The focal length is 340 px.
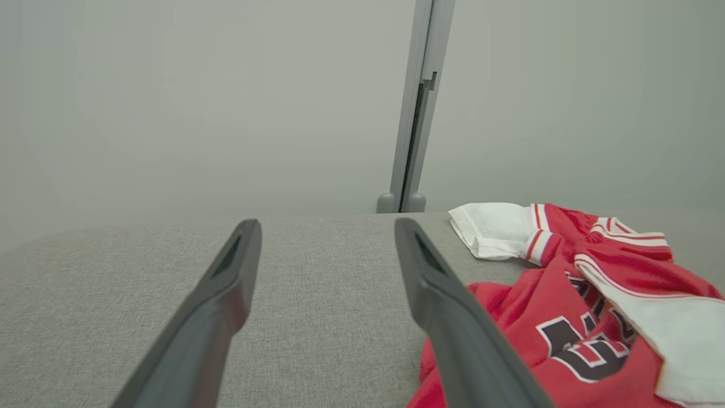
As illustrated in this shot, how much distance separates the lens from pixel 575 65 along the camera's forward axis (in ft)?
2.333

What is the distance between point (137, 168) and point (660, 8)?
1.098 meters

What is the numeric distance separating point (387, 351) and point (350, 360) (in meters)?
0.027

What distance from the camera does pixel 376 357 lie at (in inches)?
9.38

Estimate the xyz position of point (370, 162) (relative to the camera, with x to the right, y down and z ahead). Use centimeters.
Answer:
(1.8, -8.9, 73.9)

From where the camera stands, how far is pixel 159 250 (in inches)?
13.30

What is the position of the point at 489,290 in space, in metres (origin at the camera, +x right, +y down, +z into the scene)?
(0.095, 0.065, 0.259)

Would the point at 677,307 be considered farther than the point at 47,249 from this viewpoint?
No

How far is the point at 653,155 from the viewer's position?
2.826 ft

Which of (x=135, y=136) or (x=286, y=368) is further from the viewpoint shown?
(x=135, y=136)

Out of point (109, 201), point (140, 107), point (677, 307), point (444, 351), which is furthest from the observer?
point (109, 201)

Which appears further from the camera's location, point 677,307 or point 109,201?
point 109,201

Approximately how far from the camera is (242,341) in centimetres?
24.0

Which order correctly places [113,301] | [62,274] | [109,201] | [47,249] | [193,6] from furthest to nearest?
[109,201]
[193,6]
[47,249]
[62,274]
[113,301]

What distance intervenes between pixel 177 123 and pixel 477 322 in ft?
2.260

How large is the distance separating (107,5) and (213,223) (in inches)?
17.01

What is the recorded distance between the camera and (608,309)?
0.244 m

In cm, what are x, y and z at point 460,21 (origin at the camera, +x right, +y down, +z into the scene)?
(18.1, -33.5, 63.1)

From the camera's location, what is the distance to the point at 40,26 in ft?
1.631

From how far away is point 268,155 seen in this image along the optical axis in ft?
2.246

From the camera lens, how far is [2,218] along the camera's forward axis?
24.87 inches

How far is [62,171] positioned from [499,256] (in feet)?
2.590

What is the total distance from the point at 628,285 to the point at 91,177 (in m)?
0.844
